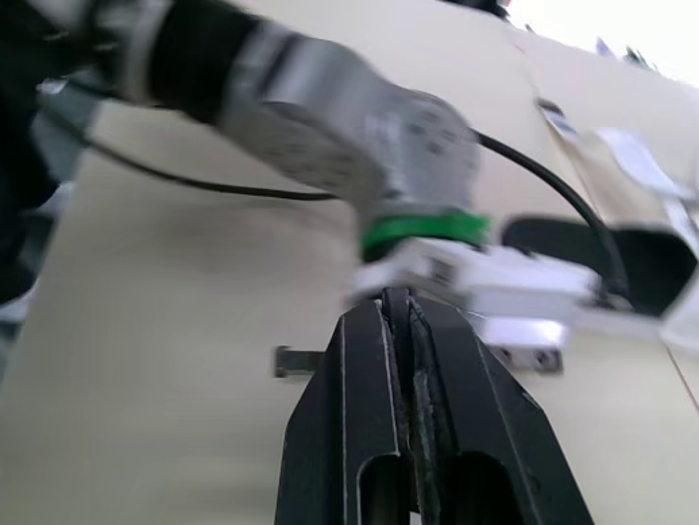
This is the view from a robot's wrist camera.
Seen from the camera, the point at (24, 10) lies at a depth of 21.9 cm.
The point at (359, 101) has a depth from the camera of 22.8 cm.
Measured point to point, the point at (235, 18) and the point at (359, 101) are 6.4 cm apart.
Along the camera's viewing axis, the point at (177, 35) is 22.5 cm out.
